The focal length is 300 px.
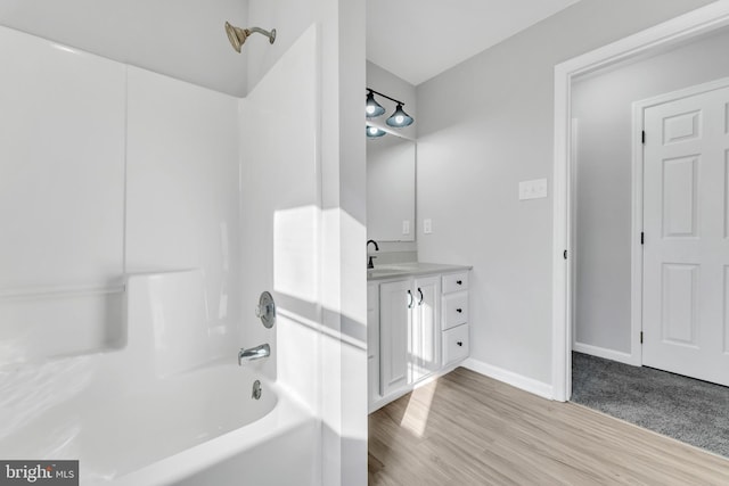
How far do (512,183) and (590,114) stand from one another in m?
1.36

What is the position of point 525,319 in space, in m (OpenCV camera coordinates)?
(1.13, 0.53, 2.08)

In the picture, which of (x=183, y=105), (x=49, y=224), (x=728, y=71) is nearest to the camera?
(x=49, y=224)

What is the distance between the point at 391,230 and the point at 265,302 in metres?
1.41

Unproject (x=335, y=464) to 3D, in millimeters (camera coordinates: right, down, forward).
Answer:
(-101, 769, 1031)

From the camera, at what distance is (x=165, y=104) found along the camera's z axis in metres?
1.44

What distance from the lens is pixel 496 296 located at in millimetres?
2256

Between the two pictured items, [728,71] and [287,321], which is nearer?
[287,321]

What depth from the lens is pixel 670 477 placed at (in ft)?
4.20

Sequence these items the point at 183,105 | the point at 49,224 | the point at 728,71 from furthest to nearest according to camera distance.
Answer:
the point at 728,71 → the point at 183,105 → the point at 49,224

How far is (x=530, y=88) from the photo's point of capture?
205 cm

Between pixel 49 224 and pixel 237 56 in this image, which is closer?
pixel 49 224

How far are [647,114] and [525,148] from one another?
4.23 ft

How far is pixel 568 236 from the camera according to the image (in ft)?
6.11

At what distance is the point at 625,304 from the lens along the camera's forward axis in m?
2.52

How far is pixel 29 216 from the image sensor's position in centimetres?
116

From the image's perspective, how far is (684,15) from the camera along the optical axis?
146 cm

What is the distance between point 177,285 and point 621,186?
3372 mm

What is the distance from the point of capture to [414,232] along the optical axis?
2775 millimetres

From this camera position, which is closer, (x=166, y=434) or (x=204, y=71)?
(x=166, y=434)

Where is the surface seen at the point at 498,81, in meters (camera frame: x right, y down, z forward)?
(1.00, -1.21, 2.23)

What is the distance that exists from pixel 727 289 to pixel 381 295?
249 centimetres

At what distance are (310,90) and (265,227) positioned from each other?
2.09ft
